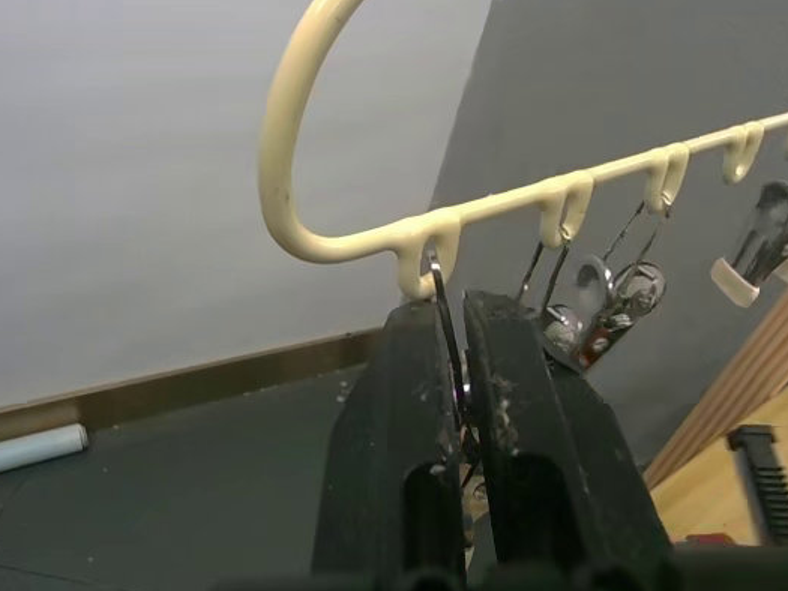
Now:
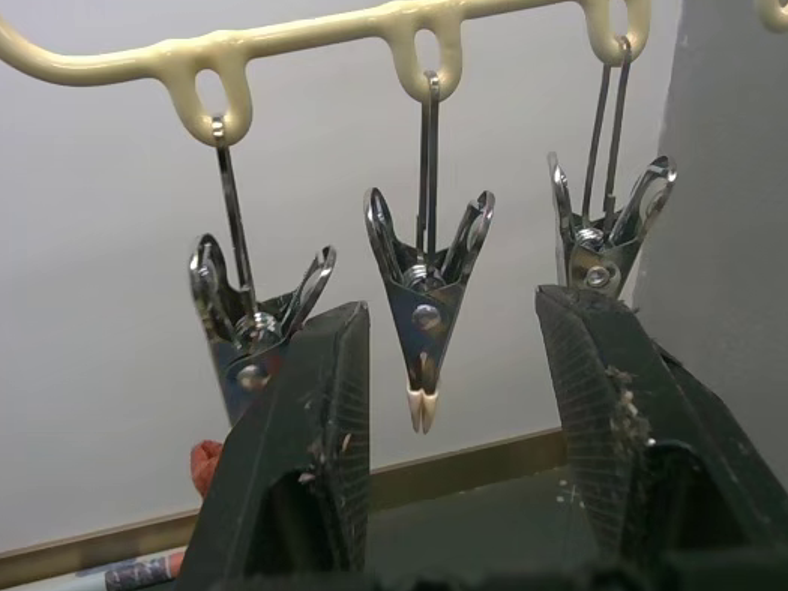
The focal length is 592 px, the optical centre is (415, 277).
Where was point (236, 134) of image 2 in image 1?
moved
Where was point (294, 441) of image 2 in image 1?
on the gripper
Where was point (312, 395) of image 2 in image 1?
on the gripper
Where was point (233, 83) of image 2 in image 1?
moved
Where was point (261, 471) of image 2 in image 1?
on the gripper
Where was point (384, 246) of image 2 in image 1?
moved
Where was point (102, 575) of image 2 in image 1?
out of view
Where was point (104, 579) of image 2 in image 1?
out of view
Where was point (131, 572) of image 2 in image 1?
out of view
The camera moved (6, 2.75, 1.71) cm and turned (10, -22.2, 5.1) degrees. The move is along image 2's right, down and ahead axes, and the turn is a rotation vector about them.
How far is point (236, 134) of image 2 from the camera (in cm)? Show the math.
Match in image 1: it moved, so can't triangulate
Estimated depth ≈ 14.4 cm
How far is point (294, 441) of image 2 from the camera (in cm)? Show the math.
Match in image 1: it moves with the camera, so can't triangulate
Estimated depth ≈ 6.7 cm
